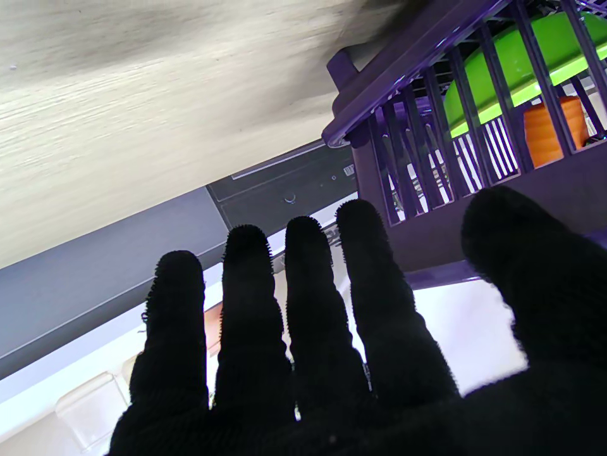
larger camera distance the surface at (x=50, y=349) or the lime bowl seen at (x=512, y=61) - The surface at (x=50, y=349)
